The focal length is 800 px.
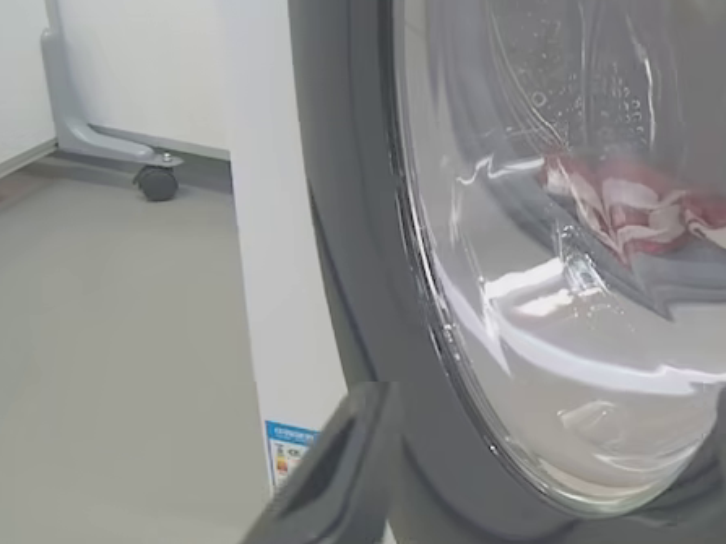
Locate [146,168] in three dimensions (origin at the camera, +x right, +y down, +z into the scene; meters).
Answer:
(-0.331, -0.161, 1.410)

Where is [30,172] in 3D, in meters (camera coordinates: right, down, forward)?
(-0.536, -0.159, 1.511)

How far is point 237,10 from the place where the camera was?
1.720 feet

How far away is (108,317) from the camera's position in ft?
3.572

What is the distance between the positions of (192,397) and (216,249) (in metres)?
0.365

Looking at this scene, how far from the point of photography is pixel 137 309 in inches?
43.72

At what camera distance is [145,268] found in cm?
120.9

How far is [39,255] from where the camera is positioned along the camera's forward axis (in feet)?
4.074

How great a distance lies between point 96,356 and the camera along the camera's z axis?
101.7cm

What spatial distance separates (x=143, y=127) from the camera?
139.6 centimetres

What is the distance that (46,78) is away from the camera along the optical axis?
1364 mm

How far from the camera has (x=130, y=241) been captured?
128.3 cm

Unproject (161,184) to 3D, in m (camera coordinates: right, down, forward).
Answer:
(-0.308, -0.135, 1.404)

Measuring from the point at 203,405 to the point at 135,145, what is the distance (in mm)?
640
